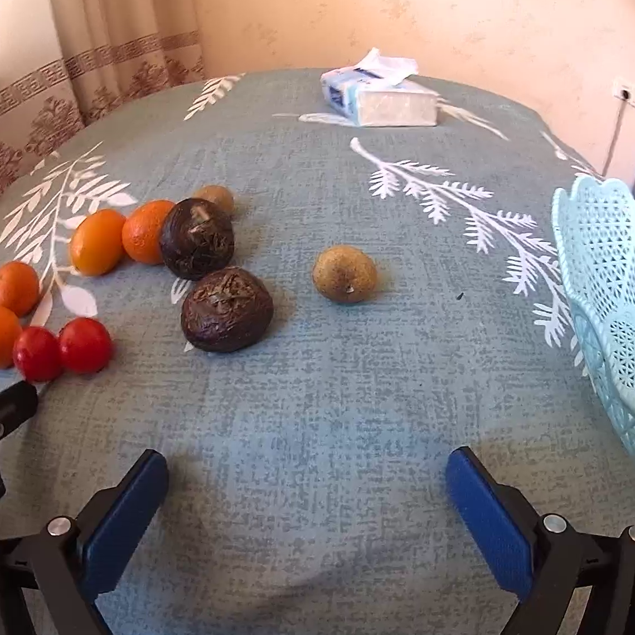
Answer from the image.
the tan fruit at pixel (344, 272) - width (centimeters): 2.8
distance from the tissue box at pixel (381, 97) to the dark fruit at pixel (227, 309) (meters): 0.285
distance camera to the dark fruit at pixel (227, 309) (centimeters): 13.0
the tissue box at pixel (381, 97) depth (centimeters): 25.6
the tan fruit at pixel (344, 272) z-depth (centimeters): 13.7
